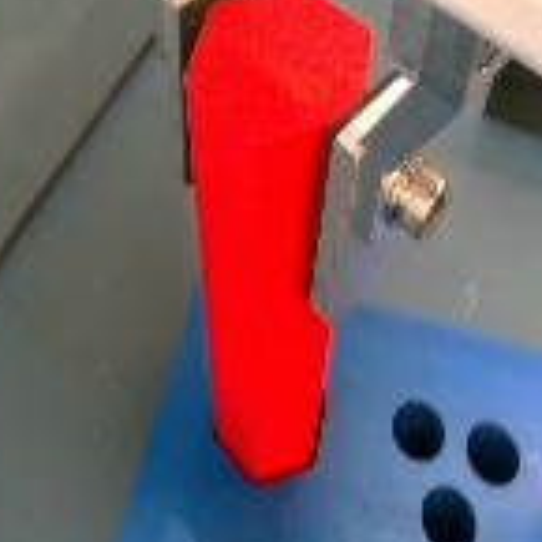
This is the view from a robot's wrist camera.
Which lies at a shorter distance from the camera: pixel (61, 480) or pixel (521, 450)? -> pixel (521, 450)
Which lies at a shorter distance from the camera: pixel (349, 323) or pixel (42, 155)? -> pixel (349, 323)
Which lies at a shorter distance from the camera: pixel (46, 125) or pixel (450, 375)? -> pixel (450, 375)
What's the range from the camera to pixel (106, 491)? Answer in centimetres. A rough figure will do. -> 25
Distance from pixel (46, 125) to pixel (450, 375)? Answer in centimetres. A rough figure will do. -> 25
Now find how far pixel (42, 155) is from pixel (106, 491). Answer in centimetres. A rough figure will do. -> 16
Give the 3D distance separating pixel (521, 450) and pixel (61, 480). Answer in centimetres. A rough figure will do. -> 19
